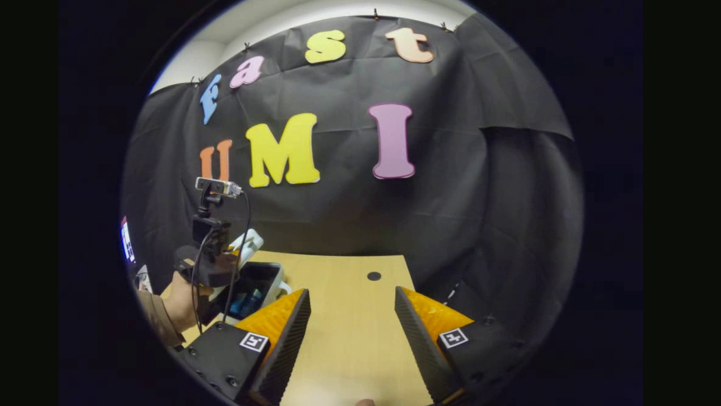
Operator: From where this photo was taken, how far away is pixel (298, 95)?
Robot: about 27.4 inches
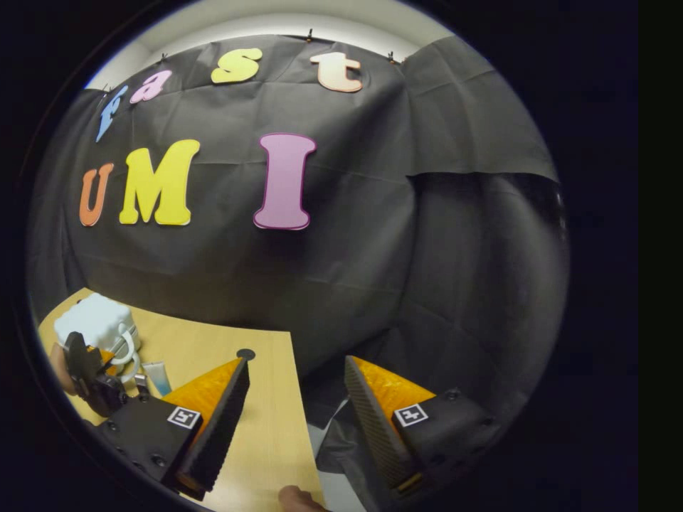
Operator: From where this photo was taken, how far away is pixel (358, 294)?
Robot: about 31.5 inches
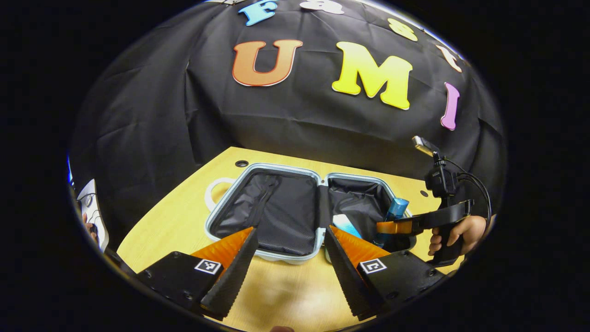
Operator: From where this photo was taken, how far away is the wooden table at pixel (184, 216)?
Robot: about 10.3 inches
